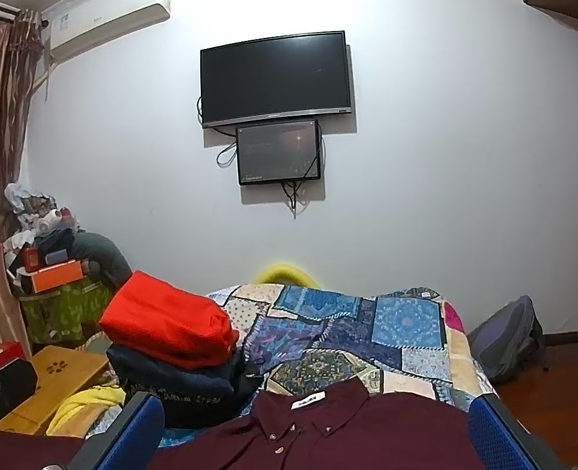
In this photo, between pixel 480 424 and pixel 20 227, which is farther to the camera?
pixel 20 227

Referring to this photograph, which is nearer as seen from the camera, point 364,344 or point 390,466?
point 390,466

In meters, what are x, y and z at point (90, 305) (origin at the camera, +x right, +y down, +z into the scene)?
(-1.051, 0.329, 1.670)

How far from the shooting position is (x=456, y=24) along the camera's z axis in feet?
4.939

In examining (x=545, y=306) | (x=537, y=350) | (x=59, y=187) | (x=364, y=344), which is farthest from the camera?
(x=59, y=187)

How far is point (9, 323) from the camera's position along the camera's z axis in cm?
147.9

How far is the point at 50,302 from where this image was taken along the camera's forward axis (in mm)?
1514

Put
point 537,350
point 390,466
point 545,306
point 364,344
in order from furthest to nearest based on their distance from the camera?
point 545,306 → point 537,350 → point 364,344 → point 390,466

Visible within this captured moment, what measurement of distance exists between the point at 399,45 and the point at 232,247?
134.1 centimetres

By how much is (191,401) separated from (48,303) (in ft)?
4.522

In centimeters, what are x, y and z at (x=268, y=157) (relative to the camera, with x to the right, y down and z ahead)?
(-9.6, -36.4, 167.1)

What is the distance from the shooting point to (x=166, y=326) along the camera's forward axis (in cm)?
57.4

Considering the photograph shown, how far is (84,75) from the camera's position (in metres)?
1.819

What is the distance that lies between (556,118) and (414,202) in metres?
0.985

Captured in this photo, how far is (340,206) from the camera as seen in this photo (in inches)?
68.11

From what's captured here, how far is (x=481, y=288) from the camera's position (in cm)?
167.7

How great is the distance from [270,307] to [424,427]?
65.3 centimetres

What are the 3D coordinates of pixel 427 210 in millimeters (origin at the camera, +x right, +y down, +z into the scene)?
(669, -135, 1668)

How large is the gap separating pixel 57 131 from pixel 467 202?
7.874 feet

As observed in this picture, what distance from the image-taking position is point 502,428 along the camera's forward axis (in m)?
0.078

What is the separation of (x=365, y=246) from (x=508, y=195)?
0.802m

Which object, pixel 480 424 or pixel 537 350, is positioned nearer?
pixel 480 424

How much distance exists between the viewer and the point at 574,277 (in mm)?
1579
